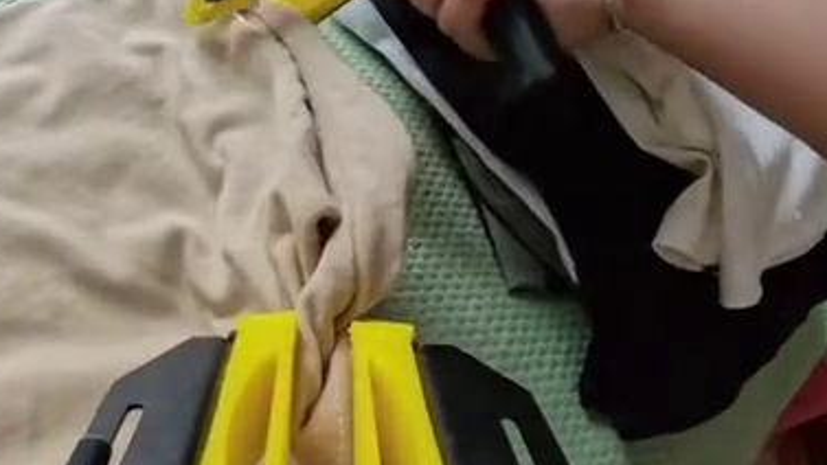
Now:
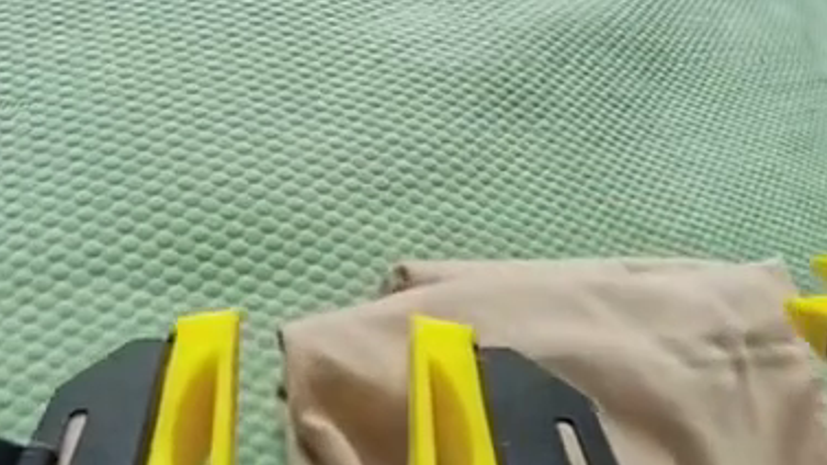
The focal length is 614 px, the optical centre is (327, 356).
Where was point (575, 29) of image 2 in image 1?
out of view
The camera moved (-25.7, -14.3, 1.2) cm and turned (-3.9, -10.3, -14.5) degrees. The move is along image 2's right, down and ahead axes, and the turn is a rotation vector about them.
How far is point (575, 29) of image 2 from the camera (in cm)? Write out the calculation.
In image 1: out of view, so can't triangulate
Depth by eye ~ 30.6 cm
